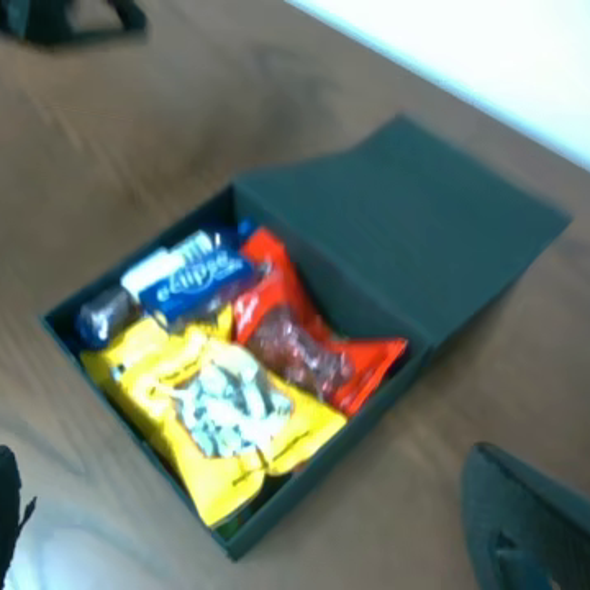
Depth reading at the red packet at (338,367), in cm?
=> Around 34.9 centimetres.
Give me the depth of the lid at (431,230). I need it in cm.
=> Around 45.8 centimetres.
